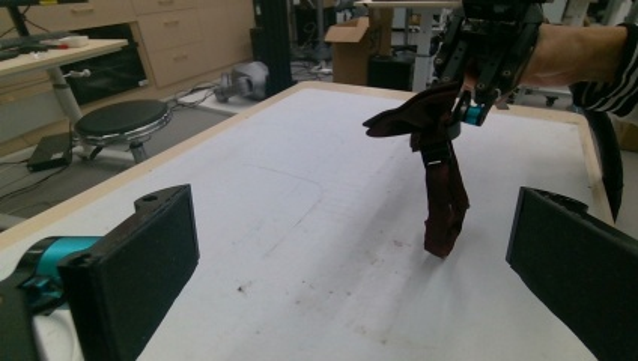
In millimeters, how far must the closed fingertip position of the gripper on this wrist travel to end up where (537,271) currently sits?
58

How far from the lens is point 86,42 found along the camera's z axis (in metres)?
1.40

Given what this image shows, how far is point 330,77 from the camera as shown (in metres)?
3.09

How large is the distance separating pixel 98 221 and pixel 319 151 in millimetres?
281

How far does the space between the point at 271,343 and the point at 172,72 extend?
3048mm

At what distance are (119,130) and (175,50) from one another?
2012 millimetres

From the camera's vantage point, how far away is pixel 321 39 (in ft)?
11.98

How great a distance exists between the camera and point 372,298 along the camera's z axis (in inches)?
10.10

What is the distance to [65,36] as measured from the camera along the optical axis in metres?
1.45

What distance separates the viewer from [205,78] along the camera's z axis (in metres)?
3.11

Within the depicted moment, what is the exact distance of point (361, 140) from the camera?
490 mm

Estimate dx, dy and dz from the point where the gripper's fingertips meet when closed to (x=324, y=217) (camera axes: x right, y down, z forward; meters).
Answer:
(-0.004, 0.031, 0.229)

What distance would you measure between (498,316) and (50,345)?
32.8 cm

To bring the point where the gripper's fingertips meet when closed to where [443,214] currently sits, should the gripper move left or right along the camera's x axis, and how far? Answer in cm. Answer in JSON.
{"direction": "right", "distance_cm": 7.8}

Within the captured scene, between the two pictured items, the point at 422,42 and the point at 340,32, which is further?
the point at 340,32

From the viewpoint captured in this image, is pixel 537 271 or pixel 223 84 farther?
pixel 223 84

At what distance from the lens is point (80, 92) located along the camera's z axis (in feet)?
7.55

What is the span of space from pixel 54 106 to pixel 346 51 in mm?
1788

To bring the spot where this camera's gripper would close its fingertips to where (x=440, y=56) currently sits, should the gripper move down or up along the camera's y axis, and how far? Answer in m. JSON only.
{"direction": "up", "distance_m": 0.123}

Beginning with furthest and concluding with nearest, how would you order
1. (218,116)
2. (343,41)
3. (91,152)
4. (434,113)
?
(218,116), (343,41), (91,152), (434,113)

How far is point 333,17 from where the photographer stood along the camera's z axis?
142.60 inches

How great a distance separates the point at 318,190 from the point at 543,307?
0.24 m

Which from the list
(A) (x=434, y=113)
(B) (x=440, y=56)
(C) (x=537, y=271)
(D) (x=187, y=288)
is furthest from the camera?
(B) (x=440, y=56)

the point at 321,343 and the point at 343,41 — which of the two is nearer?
the point at 321,343

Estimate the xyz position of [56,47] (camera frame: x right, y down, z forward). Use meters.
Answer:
(-1.092, -0.554, 1.346)

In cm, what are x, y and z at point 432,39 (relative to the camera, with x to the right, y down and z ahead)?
(71.1, -88.4, 204.0)

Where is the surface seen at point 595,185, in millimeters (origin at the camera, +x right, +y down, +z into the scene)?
(316, 6, 371)
